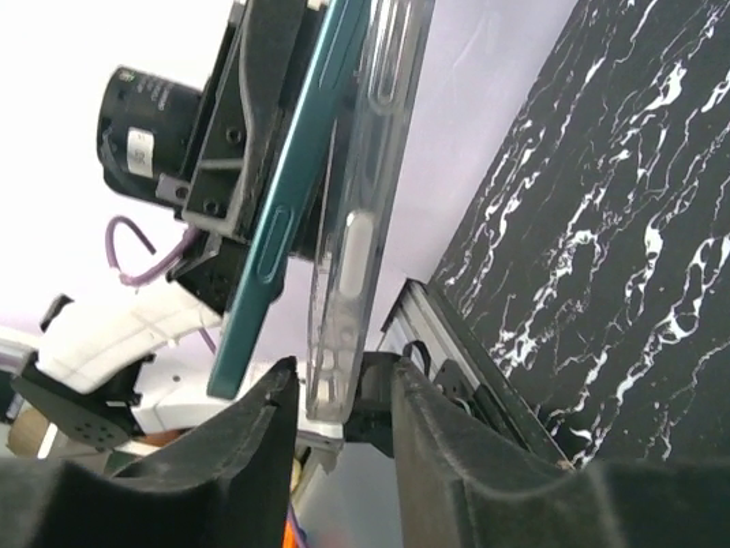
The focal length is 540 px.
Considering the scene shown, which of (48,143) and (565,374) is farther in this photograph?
(48,143)

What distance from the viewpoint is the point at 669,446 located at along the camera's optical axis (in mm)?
344

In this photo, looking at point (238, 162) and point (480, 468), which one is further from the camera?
point (238, 162)

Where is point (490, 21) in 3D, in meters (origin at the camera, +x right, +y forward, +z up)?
(0.157, 0.685, 0.316)

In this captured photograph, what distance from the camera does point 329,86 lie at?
10.1 centimetres

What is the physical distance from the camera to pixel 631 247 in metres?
0.44

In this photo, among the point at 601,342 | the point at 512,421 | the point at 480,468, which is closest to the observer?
the point at 480,468

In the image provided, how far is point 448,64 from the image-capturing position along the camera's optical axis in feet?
2.29

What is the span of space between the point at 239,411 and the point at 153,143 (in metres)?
0.23

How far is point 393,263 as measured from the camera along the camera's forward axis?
31.44 inches

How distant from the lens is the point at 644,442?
0.36 m

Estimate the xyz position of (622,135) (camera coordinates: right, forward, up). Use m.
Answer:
(0.232, 0.492, 0.124)

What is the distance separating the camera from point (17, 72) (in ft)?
2.04

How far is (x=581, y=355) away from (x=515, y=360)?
87 mm

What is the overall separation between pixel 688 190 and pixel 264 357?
0.61 metres

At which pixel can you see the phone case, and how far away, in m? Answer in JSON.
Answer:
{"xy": [370, 172], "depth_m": 0.103}

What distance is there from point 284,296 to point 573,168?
433 mm

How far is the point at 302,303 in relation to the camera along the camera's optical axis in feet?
2.62
